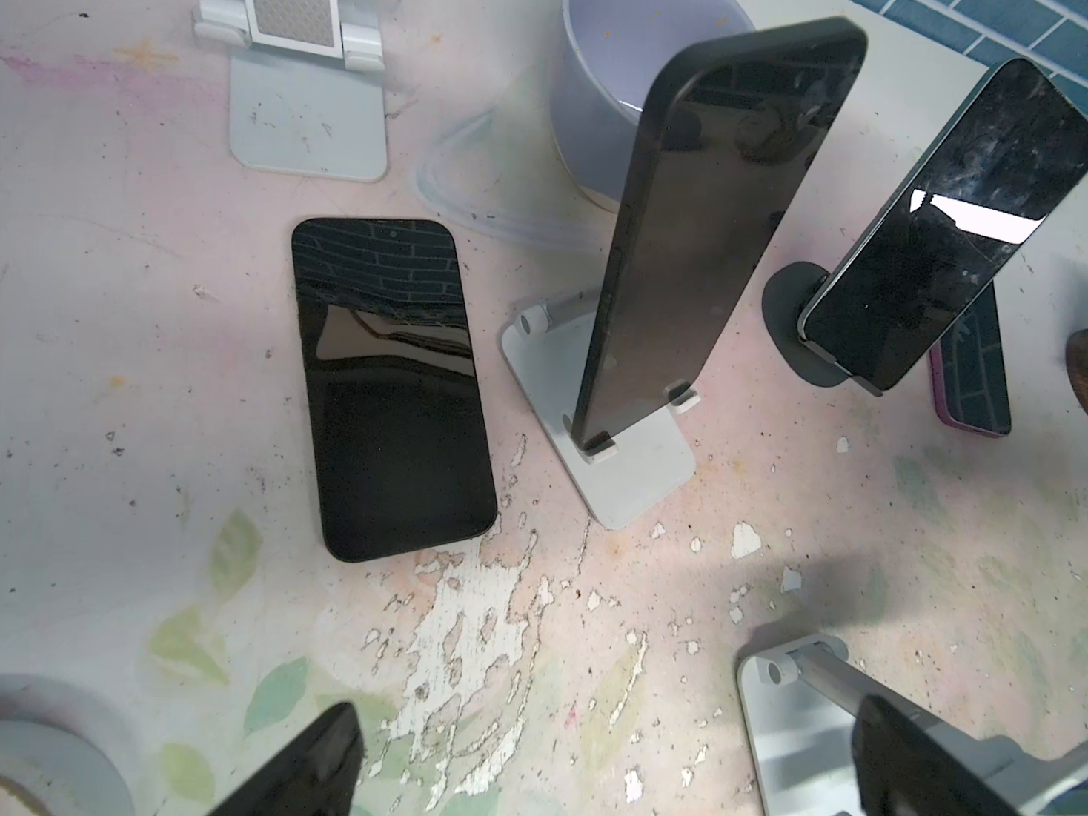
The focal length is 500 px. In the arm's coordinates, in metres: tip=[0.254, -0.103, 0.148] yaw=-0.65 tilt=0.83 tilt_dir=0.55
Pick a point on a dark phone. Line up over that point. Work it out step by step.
Dark phone: pixel (743, 102)
Where the gripper would land: (478, 651)
Gap right in the picture ~ 0.025 m
Gap up in the picture ~ 0.121 m
Picture right, in the arm's axes = (cos(yaw), sin(yaw)) = (cos(-0.65), sin(-0.65)) = (0.796, -0.605)
Picture up, in the arm's axes = (-sin(yaw), cos(yaw)) = (0.605, 0.796)
Move = gap right * picture right + gap up * picture up = 0.025 * (0.796, -0.605) + 0.121 * (0.605, 0.796) = (0.093, 0.081) m
Goal = tip + move = (0.254, -0.103) + (0.093, 0.081) = (0.347, -0.022) m
Distance to move = sqrt(0.093**2 + 0.081**2) = 0.123 m
Lined up before moving (within 0.02 m)? 0.123 >= 0.02, so no
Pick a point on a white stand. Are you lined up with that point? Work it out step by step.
White stand: pixel (645, 463)
Where the gripper would land: (478, 651)
Gap right in the picture ~ 0.078 m
Gap up in the picture ~ 0.082 m
Picture right, in the arm's axes = (cos(yaw), sin(yaw)) = (cos(-0.65), sin(-0.65)) = (0.796, -0.605)
Picture up, in the arm's axes = (-sin(yaw), cos(yaw)) = (0.605, 0.796)
Move = gap right * picture right + gap up * picture up = 0.078 * (0.796, -0.605) + 0.082 * (0.605, 0.796) = (0.112, 0.018) m
Goal = tip + move = (0.254, -0.103) + (0.112, 0.018) = (0.366, -0.085) m
Distance to move = sqrt(0.112**2 + 0.018**2) = 0.113 m
Lined up (within 0.02 m)? 0.113 >= 0.02, so no
